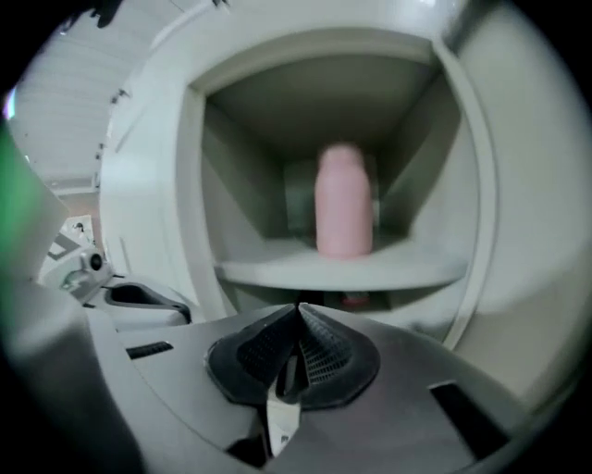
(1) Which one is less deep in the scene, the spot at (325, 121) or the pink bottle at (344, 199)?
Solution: Looks like the pink bottle at (344, 199).
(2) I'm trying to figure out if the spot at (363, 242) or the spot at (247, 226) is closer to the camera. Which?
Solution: I'd say the spot at (363, 242).
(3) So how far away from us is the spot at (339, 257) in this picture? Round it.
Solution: 16 cm, roughly.
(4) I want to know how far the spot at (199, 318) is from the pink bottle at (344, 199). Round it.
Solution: They're about 21 cm apart.
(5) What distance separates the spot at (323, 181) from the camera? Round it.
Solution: The camera is 17 cm from the spot at (323, 181).
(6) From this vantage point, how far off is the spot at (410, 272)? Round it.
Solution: Roughly 12 cm from the viewpoint.
